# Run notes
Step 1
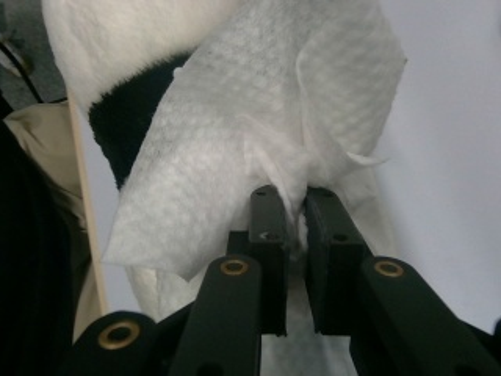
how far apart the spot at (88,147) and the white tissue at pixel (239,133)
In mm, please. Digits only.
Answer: 189
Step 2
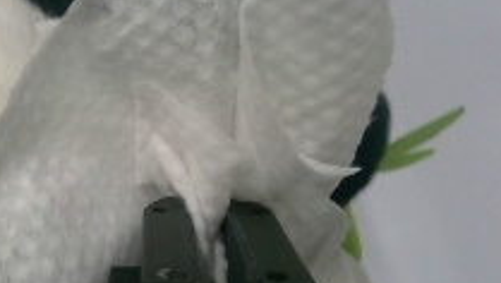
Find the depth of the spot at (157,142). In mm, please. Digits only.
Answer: 107
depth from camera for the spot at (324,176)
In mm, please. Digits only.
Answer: 107
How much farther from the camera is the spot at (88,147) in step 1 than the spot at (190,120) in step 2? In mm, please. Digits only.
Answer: 153
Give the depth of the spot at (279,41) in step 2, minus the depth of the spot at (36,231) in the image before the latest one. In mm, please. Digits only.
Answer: -221
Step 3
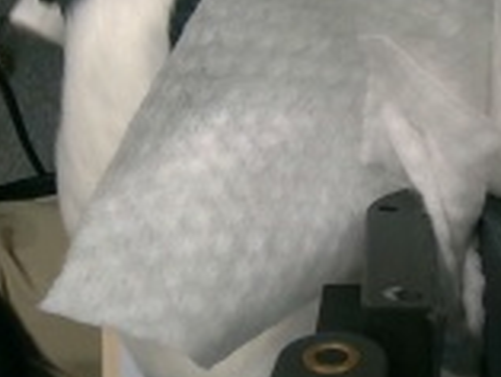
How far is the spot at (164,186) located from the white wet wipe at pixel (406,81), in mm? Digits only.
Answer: 37
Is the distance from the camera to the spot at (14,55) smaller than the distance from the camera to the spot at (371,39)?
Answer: No.
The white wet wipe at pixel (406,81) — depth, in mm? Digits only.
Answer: 97
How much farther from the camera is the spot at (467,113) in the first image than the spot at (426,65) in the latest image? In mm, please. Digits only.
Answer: 147
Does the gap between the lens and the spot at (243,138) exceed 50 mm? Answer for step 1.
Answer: Yes.
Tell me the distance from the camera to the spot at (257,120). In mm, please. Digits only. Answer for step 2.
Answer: 100
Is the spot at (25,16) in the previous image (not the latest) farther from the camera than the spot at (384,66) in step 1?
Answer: Yes.
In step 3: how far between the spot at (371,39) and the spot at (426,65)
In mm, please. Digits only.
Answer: 9
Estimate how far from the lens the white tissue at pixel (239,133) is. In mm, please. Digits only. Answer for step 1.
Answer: 109
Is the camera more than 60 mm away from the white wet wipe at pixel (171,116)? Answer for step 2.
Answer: Yes.
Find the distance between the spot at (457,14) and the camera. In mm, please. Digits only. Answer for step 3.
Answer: 93
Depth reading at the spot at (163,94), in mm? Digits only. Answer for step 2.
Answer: 104
